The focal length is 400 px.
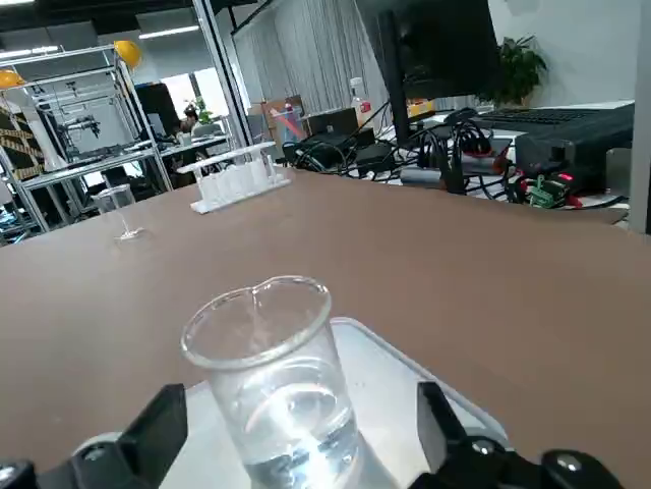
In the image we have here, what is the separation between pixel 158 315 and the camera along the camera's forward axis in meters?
0.430

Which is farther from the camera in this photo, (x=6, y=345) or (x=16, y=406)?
(x=6, y=345)

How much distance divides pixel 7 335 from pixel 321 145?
2.463ft

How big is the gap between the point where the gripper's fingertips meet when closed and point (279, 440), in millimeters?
27

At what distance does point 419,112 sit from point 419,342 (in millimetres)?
1332

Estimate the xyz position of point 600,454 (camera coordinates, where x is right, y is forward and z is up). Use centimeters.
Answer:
(12.6, 18.0, -9.6)

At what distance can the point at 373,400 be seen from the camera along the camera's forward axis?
0.194 meters

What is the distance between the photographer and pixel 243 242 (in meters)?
0.591

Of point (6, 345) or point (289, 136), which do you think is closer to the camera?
point (6, 345)

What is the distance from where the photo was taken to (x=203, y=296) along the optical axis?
1.462 ft

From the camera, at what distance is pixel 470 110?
1.209 m

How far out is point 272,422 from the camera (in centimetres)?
15.8

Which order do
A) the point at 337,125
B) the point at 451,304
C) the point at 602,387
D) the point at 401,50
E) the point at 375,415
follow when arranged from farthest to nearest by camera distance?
the point at 337,125 > the point at 401,50 > the point at 451,304 > the point at 602,387 > the point at 375,415

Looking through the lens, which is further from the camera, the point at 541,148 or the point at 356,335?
the point at 541,148

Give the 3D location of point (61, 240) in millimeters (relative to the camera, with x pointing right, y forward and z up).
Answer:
(-645, 950, 13)

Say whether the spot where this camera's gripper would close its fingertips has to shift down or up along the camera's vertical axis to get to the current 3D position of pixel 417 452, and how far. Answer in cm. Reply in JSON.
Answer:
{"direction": "down", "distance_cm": 3.0}

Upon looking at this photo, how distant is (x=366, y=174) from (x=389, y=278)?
1.606 ft

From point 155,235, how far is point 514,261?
64.9 cm

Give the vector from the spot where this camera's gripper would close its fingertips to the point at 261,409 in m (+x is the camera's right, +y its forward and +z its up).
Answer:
(-0.017, 0.001, -0.010)

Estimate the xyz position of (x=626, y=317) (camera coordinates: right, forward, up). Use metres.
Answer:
(0.196, 0.255, -0.047)

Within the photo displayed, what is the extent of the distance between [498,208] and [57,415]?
489 millimetres

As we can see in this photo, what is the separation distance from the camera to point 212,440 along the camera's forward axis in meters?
0.194

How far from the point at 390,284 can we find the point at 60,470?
0.303m

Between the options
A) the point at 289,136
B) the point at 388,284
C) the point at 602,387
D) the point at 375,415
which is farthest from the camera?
the point at 289,136

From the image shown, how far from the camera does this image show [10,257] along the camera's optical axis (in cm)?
91.5

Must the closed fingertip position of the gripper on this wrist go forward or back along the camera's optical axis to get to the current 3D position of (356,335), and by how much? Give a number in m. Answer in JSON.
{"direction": "forward", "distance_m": 0.090}

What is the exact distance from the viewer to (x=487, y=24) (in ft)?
2.573
